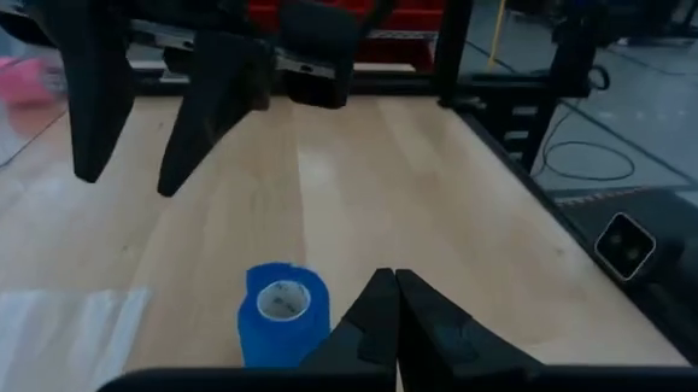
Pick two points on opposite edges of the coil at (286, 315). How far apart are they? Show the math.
Physical size ≈ 4.9 cm
Endpoints: (238, 315), (328, 315)
Apparent size = 328 − 238 = 90 px
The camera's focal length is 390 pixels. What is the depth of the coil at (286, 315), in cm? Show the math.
Depth = focal length × physical size / apparent size = 390 × 4.9 / 90 = 21.2 cm
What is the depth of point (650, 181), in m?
2.004
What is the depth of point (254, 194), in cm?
38.8
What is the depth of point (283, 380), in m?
0.035
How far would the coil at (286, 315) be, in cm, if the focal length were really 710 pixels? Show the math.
Depth = focal length × physical size / apparent size = 710 × 4.9 / 90 = 38.7 cm
